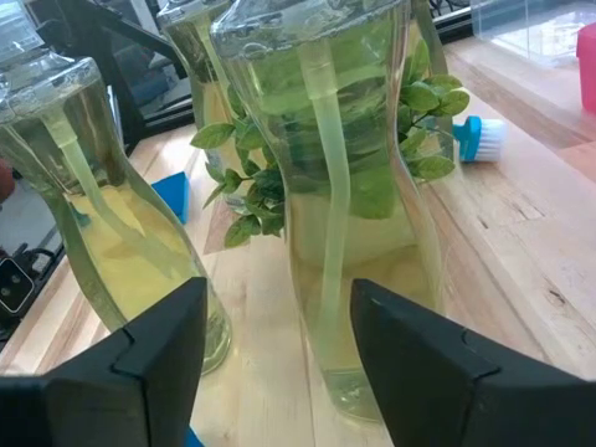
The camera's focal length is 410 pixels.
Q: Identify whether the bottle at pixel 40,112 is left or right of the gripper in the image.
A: Left, no doubt.
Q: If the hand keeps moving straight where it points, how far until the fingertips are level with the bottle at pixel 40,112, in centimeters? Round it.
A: That'd be 8 centimeters.
